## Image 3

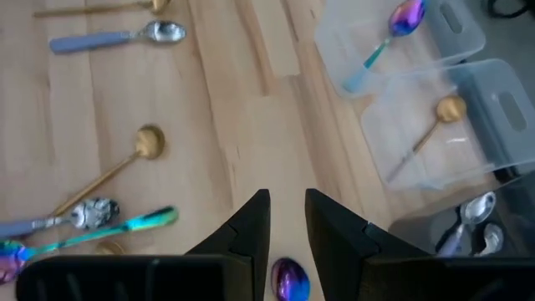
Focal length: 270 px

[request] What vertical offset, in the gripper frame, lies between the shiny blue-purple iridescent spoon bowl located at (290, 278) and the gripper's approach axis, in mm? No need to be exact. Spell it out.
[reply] down one hundred sixty-five millimetres
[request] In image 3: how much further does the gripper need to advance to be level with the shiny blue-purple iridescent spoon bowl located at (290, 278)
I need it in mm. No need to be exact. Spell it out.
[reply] one hundred twenty-one millimetres
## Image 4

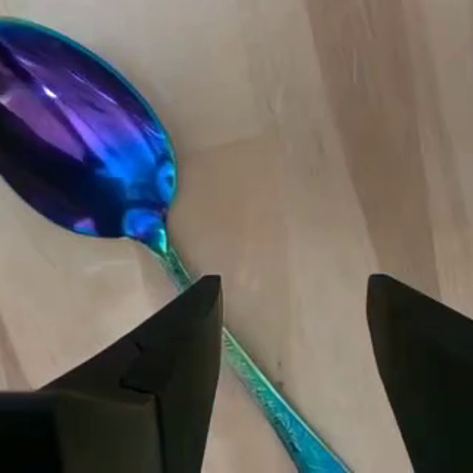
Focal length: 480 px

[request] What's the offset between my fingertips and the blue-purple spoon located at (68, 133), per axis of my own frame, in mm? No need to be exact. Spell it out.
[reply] left fifty-four millimetres, up thirty-three millimetres, forward fifteen millimetres
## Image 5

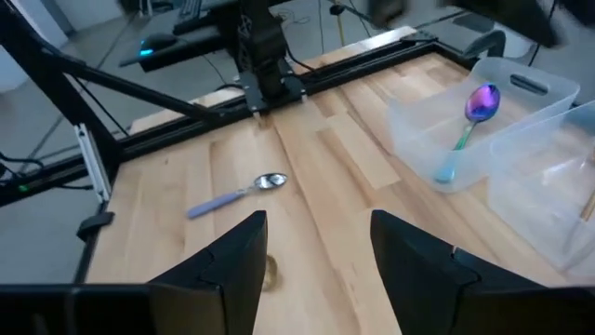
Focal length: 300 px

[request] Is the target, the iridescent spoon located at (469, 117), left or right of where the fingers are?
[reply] right
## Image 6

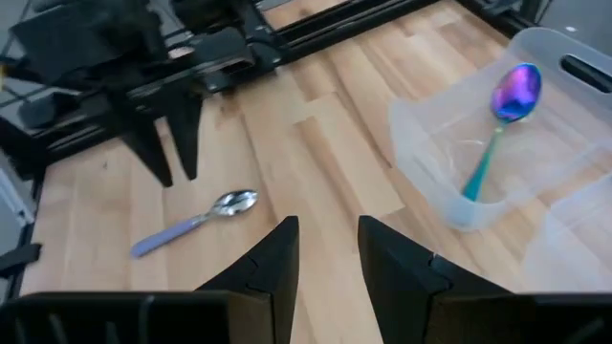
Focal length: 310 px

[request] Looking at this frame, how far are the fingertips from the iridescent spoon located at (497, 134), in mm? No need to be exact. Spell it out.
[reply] three hundred twenty-six millimetres
